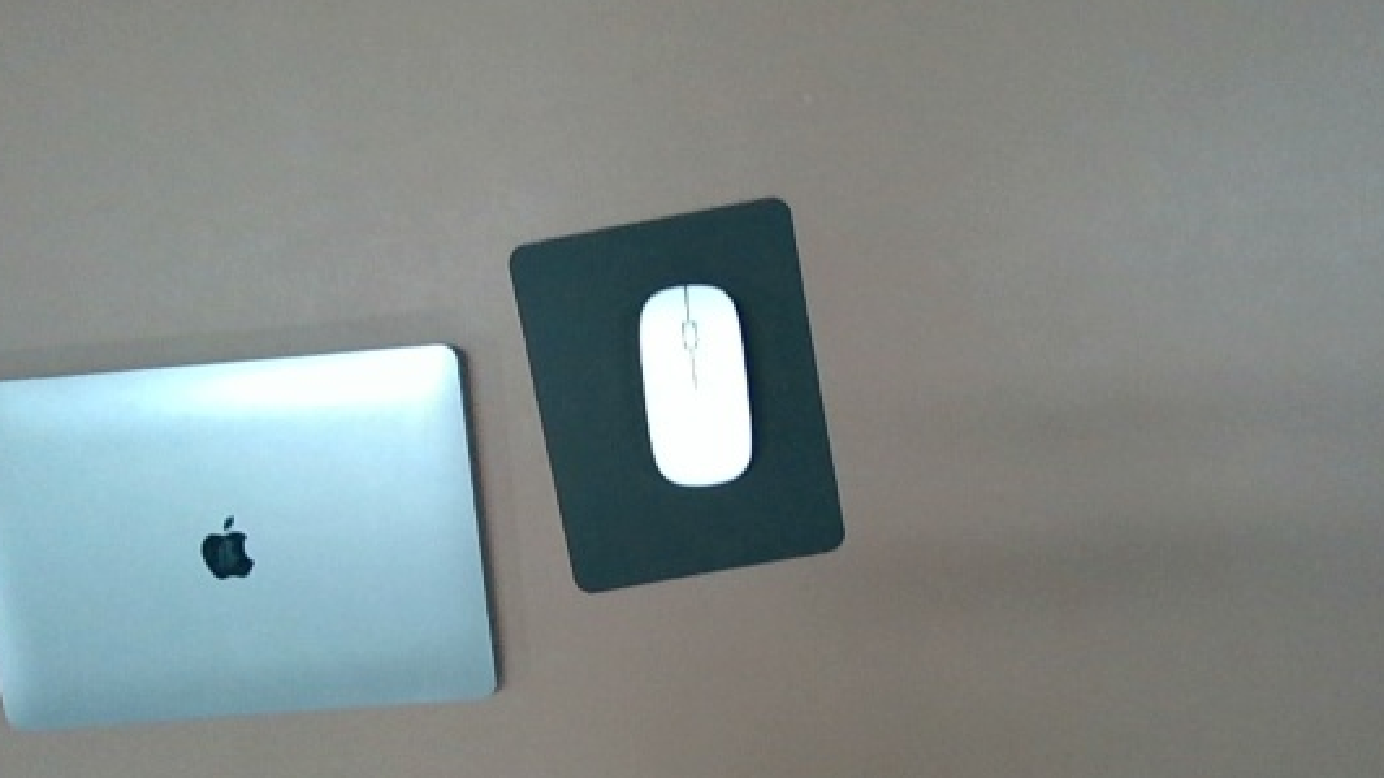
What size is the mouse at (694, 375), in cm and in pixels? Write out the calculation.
Physical span: about 11.3 cm
Opposite edges: (688, 284), (702, 484)
Span in pixels = sqrt((702 - 688)^2 + (484 - 284)^2) = 200 px
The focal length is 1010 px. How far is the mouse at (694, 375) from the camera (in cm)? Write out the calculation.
Distance = focal length * physical span / span in pixels = 1010 * 11.3 / 200 = 57.1 cm
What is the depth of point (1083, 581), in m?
0.607
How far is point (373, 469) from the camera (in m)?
0.588
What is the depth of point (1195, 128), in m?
0.569
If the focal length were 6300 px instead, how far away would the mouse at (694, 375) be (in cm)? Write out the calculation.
Distance = focal length * physical span / span in pixels = 6300 * 11.3 / 200 = 355.9 cm
